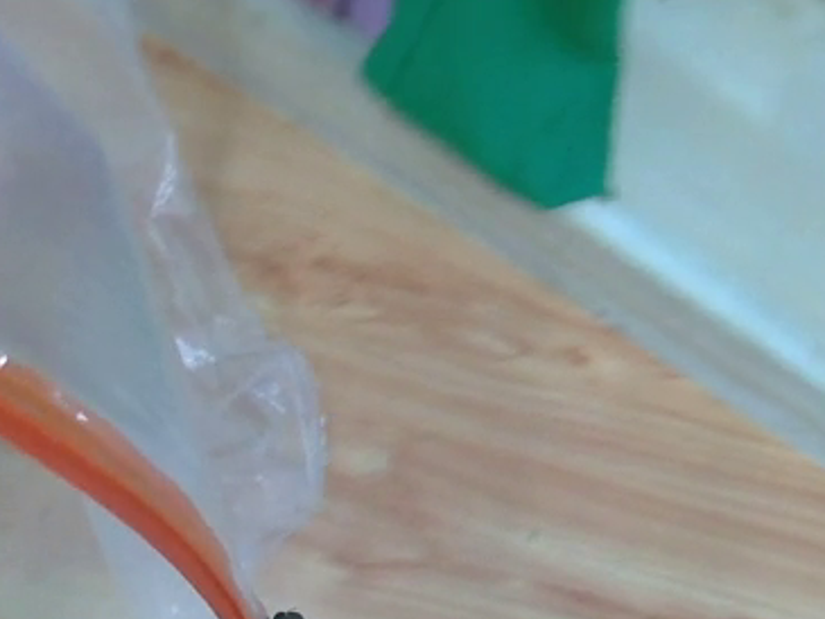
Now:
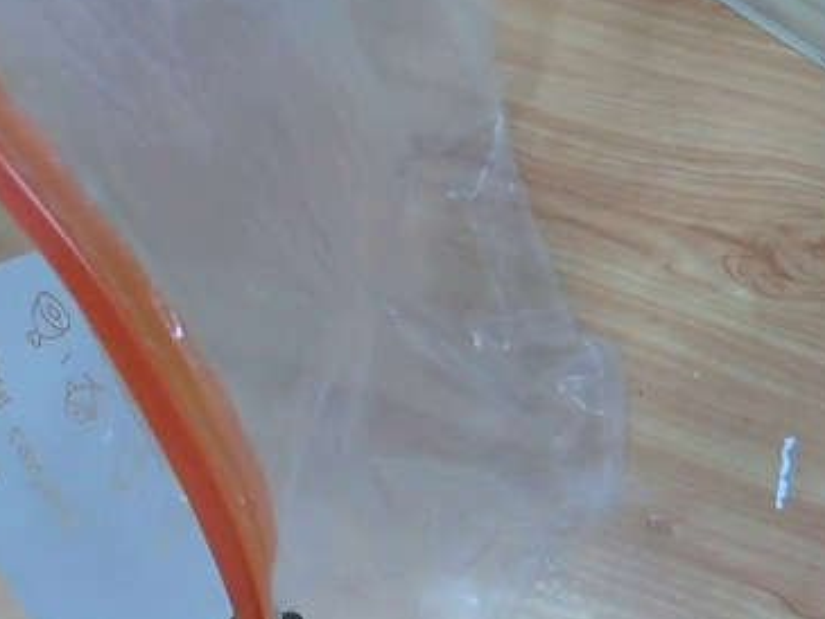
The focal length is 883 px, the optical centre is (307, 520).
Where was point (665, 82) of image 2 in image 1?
[179, 132]
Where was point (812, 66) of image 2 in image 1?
[291, 125]
